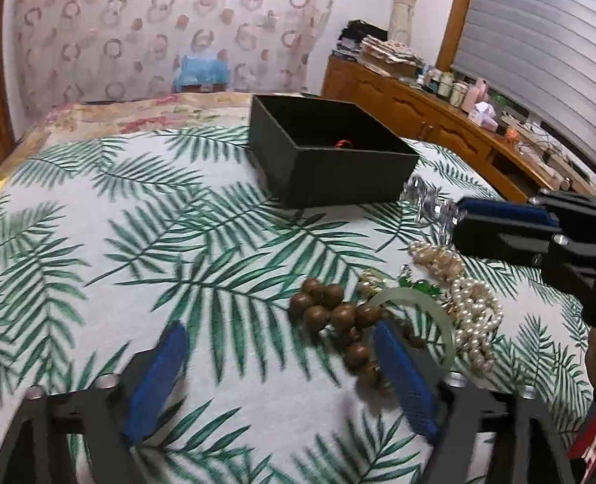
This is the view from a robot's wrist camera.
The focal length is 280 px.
the hairpin located at column 432, row 205–the palm-leaf cloth located at column 98, row 235 distance (centimeters) = 21.4
viewer distance to the palm-leaf cloth located at column 98, row 235 (centimeters) = 16.9
3D dist the spot at pixel column 309, row 280 to the wooden dresser located at column 443, row 120 (centimeters) = 144.6
distance from camera to the hairpin located at column 432, row 205 (centimeters) = 12.3
